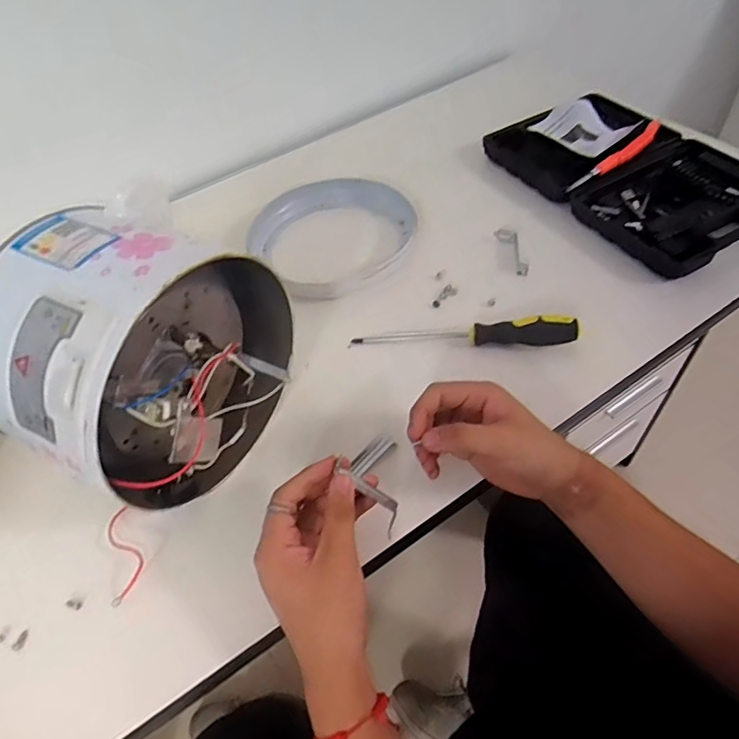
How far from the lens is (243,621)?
433 millimetres

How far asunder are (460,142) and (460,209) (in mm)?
108

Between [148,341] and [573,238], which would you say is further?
[573,238]

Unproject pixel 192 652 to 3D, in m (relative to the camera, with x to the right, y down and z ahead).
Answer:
(-0.140, 0.224, 0.423)

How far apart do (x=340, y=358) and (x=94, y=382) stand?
264 mm

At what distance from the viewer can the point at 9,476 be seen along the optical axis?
0.484 meters

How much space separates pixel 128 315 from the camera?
0.326 metres

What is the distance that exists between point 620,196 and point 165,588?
636mm

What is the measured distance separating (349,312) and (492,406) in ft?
0.721

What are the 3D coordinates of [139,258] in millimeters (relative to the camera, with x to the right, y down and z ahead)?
(-153, -74, 357)

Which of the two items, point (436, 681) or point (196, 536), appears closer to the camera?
point (196, 536)

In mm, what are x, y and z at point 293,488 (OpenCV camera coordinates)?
(-55, 87, 391)

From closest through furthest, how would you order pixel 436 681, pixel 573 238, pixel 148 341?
pixel 148 341 < pixel 573 238 < pixel 436 681

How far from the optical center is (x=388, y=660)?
1035 millimetres

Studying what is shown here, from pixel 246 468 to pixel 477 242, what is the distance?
378 millimetres

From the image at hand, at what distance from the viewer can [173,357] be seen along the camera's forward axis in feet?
1.423

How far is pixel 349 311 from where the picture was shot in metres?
0.580

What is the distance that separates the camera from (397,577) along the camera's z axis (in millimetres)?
1064

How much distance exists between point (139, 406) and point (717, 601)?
436mm

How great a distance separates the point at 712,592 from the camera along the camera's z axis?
0.395m

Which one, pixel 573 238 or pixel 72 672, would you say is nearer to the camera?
pixel 72 672

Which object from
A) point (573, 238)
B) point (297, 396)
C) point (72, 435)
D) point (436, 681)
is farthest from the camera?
point (436, 681)

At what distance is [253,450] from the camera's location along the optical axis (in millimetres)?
501
